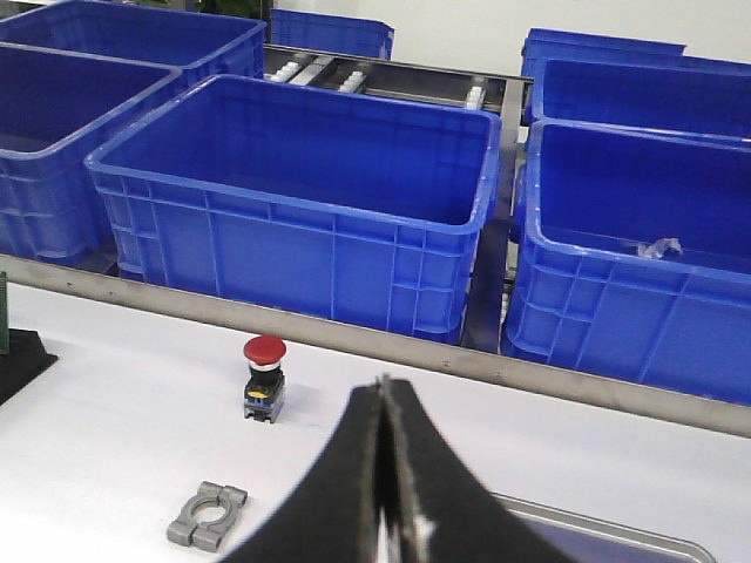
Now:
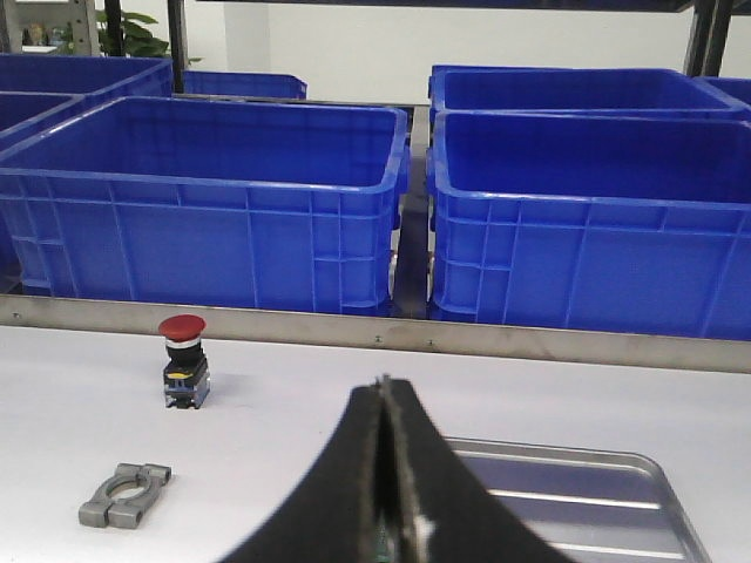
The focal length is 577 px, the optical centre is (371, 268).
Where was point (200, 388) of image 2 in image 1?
[276, 405]
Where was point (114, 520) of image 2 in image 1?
[197, 543]
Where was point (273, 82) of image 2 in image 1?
[361, 27]
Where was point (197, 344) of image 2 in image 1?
[277, 367]
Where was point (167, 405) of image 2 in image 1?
[245, 415]
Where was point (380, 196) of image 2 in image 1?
[467, 236]
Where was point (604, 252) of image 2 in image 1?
[695, 319]
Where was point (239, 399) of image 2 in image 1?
[311, 417]
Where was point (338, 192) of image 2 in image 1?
[425, 229]
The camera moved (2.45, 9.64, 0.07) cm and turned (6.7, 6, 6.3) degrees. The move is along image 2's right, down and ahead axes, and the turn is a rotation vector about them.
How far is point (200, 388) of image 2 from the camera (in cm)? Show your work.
In image 1: (276, 405)
Lens distortion: small
Corrected for the turn = (276, 405) rotated by (-6.7, -6, -6.3) degrees = (228, 496)
Shift in y = 496 - 388 = 108 px
Pixels from centre = 496 - 268 = 228 px
Depth = (focal length * move down - pixels from centre * move ahead) / shift = (577 * 9.64 - 228 * 0.07) / 108 = (5562.28 - 15.96) / 108 = 5546.32 / 108 = 51.4 cm
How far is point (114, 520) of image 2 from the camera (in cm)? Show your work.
In image 1: (197, 543)
Lens distortion: small
Corrected for the turn = (197, 543) rotated by (-6.7, -6, -6.3) degrees = (153, 667)
Shift in y = 667 - 520 = 147 px
Pixels from centre = 667 - 268 = 399 px
Depth = (focal length * move down - pixels from centre * move ahead) / shift = (577 * 9.64 - 399 * 0.07) / 147 = (5562.28 - 27.93) / 147 = 5534.35 / 147 = 37.6 cm
